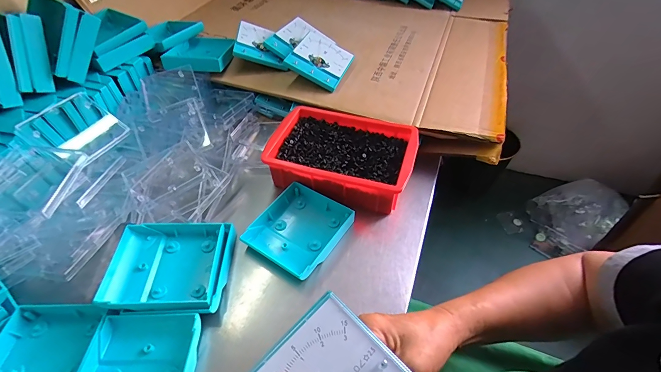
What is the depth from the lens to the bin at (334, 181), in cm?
48.1
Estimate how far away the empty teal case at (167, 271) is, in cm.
37.2
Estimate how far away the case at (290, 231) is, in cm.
42.4
